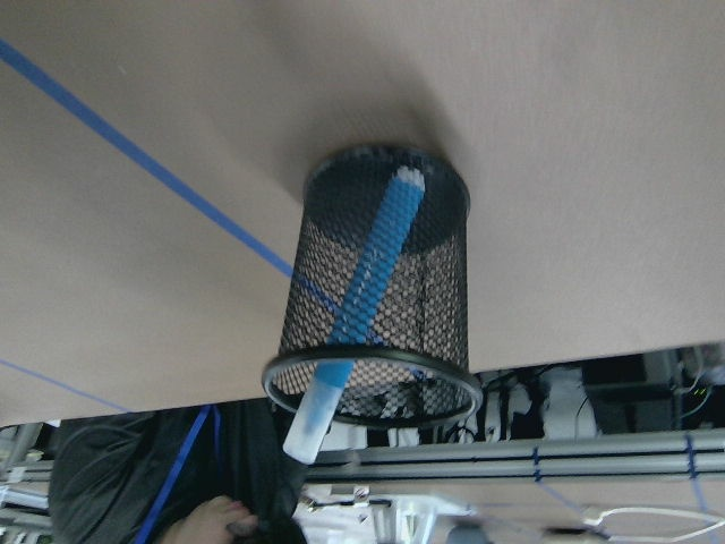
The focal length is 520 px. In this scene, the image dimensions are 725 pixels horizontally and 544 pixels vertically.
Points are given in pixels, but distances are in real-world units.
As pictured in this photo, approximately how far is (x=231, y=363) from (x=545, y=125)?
30.4 cm

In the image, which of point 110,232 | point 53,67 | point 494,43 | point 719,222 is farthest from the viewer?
point 110,232

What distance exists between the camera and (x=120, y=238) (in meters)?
0.300

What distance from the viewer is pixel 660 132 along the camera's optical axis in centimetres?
21.0

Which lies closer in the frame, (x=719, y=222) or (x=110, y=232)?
(x=719, y=222)

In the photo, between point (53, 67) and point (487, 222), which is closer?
point (53, 67)

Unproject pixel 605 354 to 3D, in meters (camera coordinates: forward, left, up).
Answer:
(0.353, -0.164, -0.057)

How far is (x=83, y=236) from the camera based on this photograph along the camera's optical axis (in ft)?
0.987

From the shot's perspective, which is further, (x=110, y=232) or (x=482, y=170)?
(x=110, y=232)

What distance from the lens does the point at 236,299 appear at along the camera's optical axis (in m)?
0.341

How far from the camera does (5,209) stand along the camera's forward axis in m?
0.288

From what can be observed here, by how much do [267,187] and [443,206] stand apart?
3.49 inches

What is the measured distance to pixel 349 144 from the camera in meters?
0.230

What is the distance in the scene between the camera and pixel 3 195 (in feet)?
0.915

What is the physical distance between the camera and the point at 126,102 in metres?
0.223

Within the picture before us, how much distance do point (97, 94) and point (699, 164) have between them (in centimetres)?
25.6

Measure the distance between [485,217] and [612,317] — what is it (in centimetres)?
12.2

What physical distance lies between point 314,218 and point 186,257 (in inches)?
4.64

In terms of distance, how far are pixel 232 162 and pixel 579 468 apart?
1.910 ft

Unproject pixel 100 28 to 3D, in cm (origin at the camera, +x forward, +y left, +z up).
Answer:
(19.6, 9.9, 9.1)

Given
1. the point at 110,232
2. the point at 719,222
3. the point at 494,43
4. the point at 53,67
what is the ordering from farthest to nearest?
the point at 110,232
the point at 719,222
the point at 53,67
the point at 494,43

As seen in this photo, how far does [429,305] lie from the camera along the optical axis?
205mm

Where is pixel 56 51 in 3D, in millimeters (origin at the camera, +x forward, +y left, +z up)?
(206, 121, 86)
